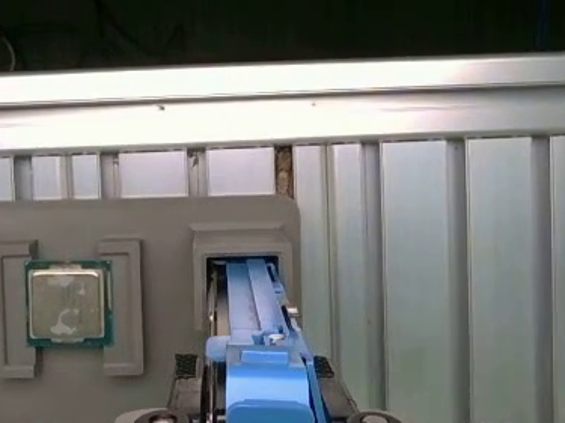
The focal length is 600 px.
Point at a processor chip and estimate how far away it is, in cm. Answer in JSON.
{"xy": [70, 306], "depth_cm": 25.4}
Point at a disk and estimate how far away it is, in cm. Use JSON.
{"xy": [270, 393], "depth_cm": 11.7}
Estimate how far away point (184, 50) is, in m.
1.094
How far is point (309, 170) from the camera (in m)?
0.275
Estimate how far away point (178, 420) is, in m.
0.105
